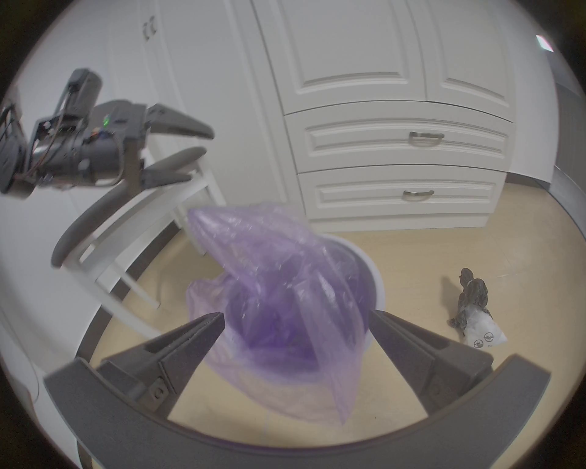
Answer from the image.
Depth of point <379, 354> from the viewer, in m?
It's roughly 0.279 metres from the lens.

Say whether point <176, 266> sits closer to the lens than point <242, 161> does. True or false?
false

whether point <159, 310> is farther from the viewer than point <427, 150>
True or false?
true

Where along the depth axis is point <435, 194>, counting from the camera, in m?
Its depth is about 0.412 metres.

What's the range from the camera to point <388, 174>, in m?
The depth is 0.423 metres.

